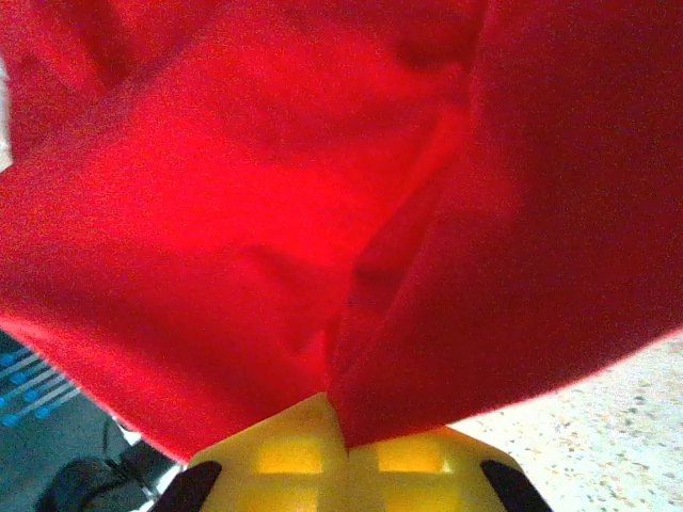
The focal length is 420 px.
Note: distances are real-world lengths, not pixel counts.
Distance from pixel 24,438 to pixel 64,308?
The distance is about 27.5 in.
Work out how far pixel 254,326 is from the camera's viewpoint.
Looks like 7.4 in.
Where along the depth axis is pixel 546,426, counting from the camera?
Its depth is about 7.3 in.
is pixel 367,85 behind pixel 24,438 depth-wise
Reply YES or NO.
NO
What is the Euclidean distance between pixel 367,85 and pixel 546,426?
It's about 6.4 in.
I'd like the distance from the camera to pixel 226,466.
Estimated at 2.4 in.
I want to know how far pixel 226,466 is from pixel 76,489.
It's about 20.9 in.
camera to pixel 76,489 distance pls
The camera is 17.9 in from pixel 76,489.
